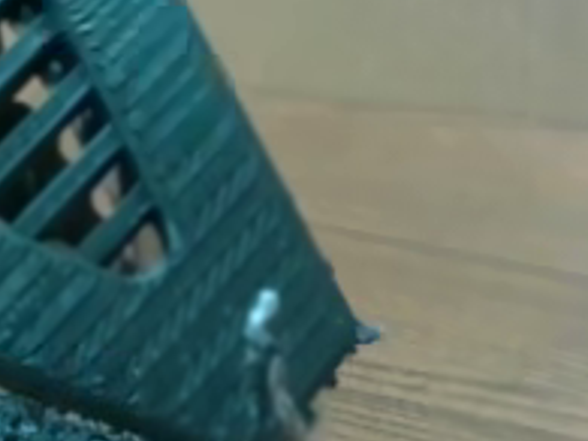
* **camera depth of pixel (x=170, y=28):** 7.5 cm.
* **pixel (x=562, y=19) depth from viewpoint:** 65.1 cm.
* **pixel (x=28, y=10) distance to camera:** 7.3 cm.
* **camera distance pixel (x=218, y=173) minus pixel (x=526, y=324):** -41.9 cm.
